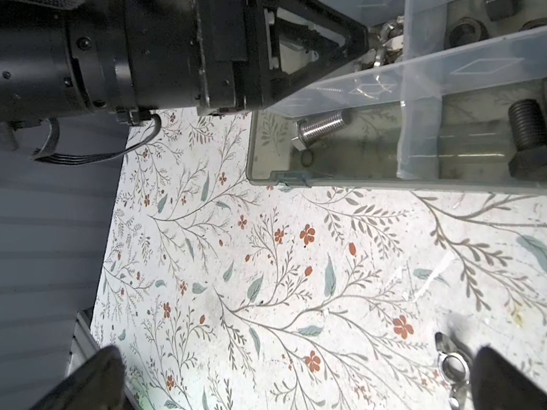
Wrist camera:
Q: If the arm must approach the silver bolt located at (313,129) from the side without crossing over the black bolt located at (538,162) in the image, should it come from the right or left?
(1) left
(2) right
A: (1)
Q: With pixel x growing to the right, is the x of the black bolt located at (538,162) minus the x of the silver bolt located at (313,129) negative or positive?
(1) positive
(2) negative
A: (1)
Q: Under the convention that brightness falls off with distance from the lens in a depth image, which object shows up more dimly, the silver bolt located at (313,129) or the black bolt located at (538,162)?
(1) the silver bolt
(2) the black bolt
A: (1)
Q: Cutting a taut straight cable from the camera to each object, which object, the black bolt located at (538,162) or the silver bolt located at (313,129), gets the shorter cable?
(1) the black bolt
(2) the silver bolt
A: (1)
